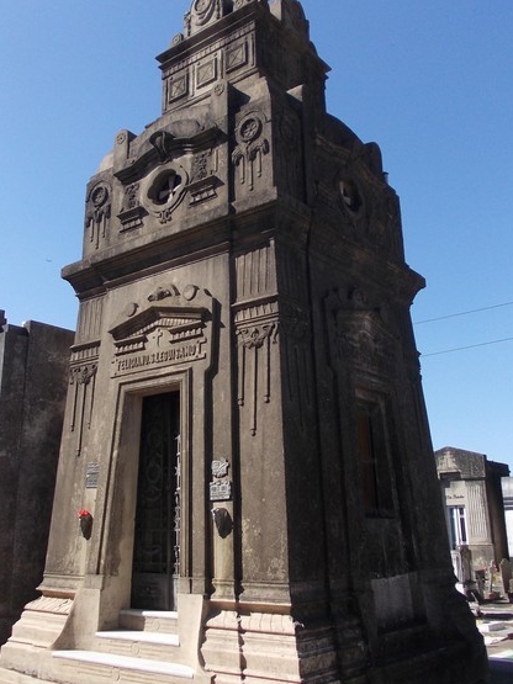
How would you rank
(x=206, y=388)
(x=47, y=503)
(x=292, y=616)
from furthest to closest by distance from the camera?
(x=47, y=503) > (x=206, y=388) > (x=292, y=616)

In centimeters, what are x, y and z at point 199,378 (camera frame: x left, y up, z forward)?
(72, -46, 831)

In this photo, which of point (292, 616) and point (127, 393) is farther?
point (127, 393)

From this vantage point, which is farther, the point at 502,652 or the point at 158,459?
the point at 502,652

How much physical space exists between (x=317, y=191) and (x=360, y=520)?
4.53 metres

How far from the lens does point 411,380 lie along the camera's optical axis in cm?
1051

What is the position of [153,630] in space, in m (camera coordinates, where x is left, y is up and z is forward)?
(1.25, -3.51, 8.12)

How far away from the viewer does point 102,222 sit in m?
10.5

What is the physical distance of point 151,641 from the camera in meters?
7.65

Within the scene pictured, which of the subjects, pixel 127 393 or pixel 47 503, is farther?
pixel 47 503

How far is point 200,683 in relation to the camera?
6.82m

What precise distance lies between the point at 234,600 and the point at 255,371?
2532 mm

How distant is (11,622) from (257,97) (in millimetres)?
8506

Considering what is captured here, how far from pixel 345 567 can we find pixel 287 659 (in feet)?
4.89

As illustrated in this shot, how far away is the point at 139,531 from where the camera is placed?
907 centimetres

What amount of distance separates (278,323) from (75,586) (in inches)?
173

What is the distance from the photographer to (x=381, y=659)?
7587mm

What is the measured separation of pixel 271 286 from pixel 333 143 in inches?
132

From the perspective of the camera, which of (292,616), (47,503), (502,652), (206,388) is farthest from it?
(502,652)

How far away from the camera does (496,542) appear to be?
26.4 m

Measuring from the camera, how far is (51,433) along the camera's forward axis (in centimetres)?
1113

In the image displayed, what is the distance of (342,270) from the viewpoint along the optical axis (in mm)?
9482

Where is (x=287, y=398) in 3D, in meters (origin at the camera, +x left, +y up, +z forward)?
(-0.36, -0.65, 7.67)
